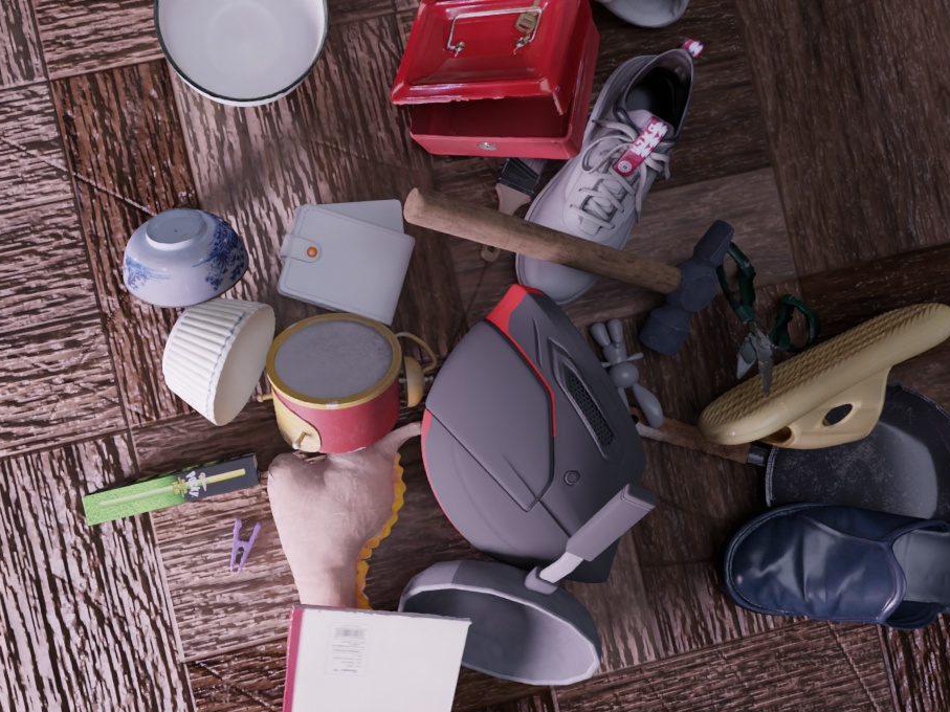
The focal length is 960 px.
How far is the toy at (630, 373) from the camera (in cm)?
91.0
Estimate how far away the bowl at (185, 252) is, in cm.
84.4
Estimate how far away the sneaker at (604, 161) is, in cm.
87.1
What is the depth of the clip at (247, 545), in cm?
89.5
